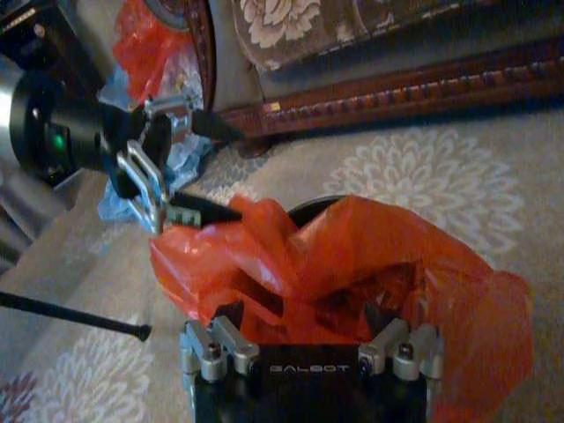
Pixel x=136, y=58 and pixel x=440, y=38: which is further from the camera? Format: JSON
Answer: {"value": "pixel x=136, y=58"}
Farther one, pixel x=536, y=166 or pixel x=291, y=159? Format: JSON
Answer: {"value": "pixel x=291, y=159"}
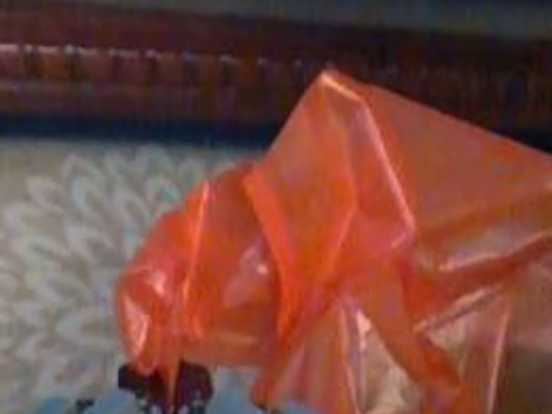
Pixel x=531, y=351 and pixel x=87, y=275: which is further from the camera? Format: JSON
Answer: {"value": "pixel x=87, y=275"}
